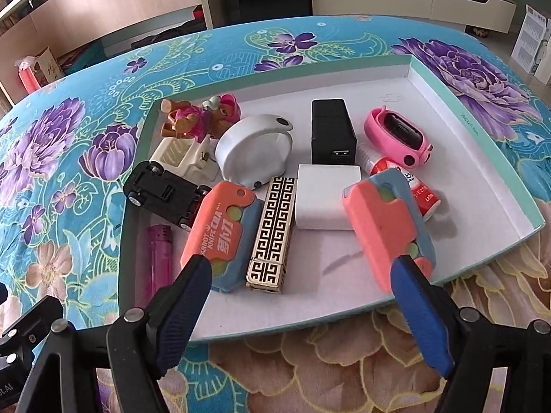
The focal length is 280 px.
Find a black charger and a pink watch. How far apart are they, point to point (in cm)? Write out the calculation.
Black charger: at (332, 130), depth: about 19.0 cm
Pink watch: at (408, 148), depth: about 19.0 cm
Difference in the image plane: about 5.7 cm
Depth difference = 19.0 - 19.0 = 0.0 cm
Straight-line distance = sqrt(difference in the image plane^2 + depth difference^2) = sqrt(5.7^2 + 0.0^2) = 5.7 cm
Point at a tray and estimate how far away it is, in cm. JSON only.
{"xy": [488, 212], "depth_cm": 18.5}
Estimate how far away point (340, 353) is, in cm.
14.1
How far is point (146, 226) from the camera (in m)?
0.191
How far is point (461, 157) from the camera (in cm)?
21.9
